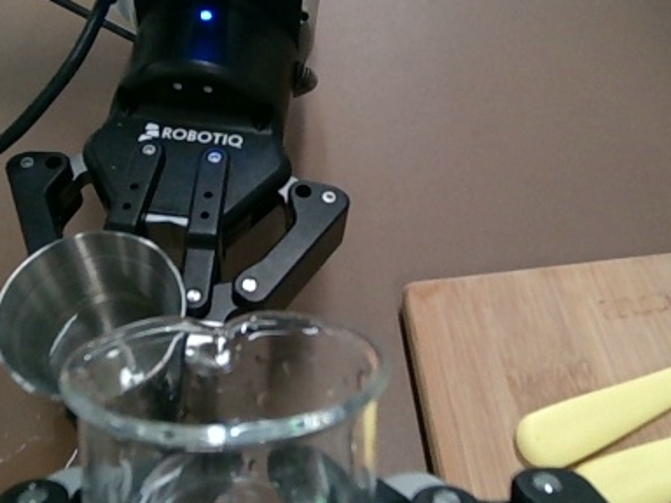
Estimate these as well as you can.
depth gap the surface at (339, 48) vs the surface at (587, 140) - 6 cm
depth of the jigger - 20 cm
